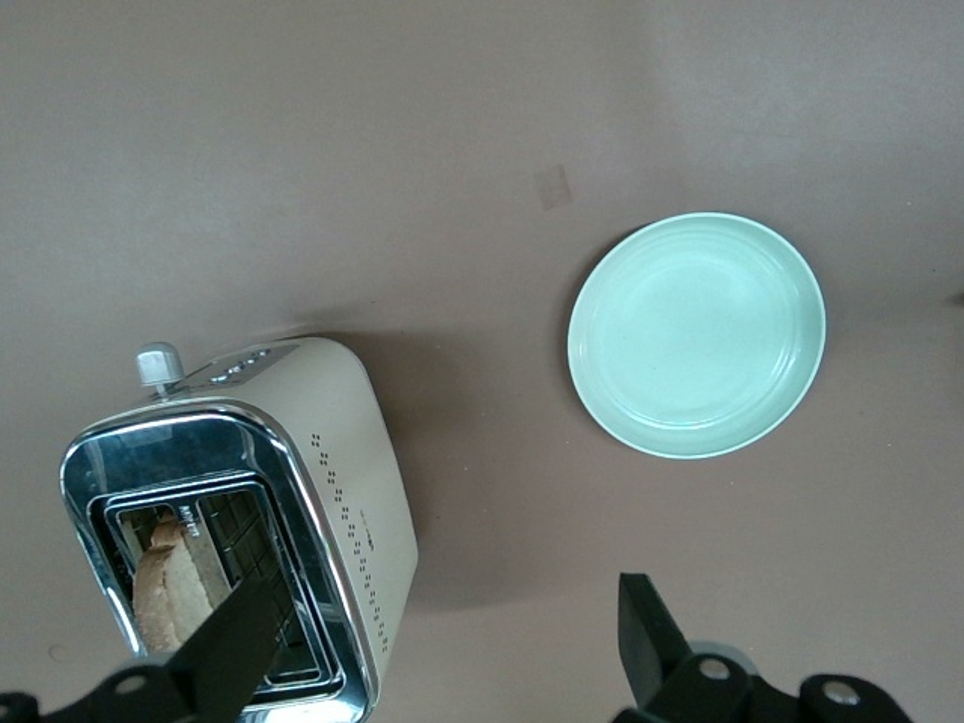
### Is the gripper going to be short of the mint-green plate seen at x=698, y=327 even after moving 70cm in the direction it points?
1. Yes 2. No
2. No

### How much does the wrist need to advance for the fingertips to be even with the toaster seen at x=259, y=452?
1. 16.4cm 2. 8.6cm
1. 16.4cm

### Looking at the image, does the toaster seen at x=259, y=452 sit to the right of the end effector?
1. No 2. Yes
1. No

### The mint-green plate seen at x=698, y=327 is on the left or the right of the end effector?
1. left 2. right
2. right

